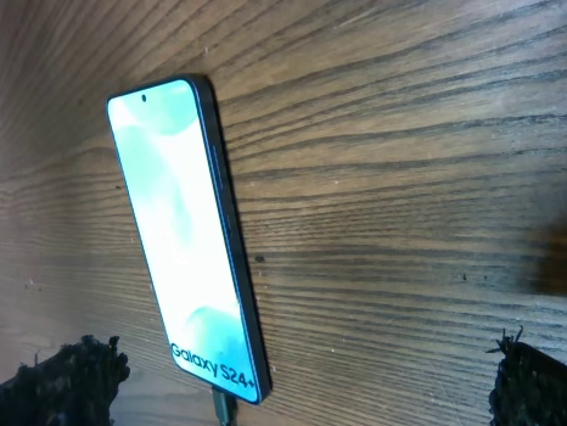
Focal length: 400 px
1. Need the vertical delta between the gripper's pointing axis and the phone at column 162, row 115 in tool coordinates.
up 4.0 cm
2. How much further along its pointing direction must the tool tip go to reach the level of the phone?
10.2 cm
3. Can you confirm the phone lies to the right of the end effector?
no
